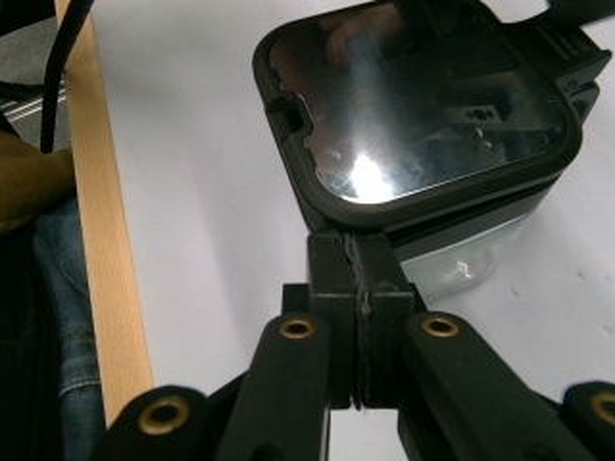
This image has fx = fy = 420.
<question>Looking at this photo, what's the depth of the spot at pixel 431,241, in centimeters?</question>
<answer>It's about 11.9 cm away.</answer>
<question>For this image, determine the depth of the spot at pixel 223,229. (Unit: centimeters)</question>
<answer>Its depth is about 21.2 cm.</answer>
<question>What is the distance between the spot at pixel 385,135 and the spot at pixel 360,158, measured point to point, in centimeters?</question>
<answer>Around 1.0 cm, point to point.</answer>
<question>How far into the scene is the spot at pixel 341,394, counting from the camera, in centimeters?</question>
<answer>About 7.6 cm.</answer>
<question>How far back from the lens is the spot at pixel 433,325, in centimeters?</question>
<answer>It's about 6.9 cm away.</answer>
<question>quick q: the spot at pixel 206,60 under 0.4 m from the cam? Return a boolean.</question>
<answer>True</answer>
